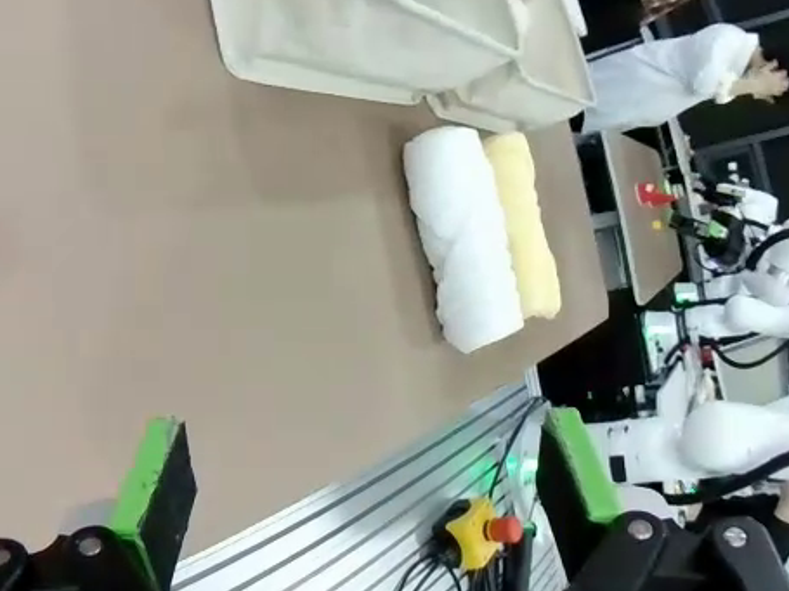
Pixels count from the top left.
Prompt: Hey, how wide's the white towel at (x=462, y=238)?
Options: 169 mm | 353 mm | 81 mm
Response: 81 mm

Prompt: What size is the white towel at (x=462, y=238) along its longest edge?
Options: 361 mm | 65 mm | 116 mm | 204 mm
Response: 204 mm

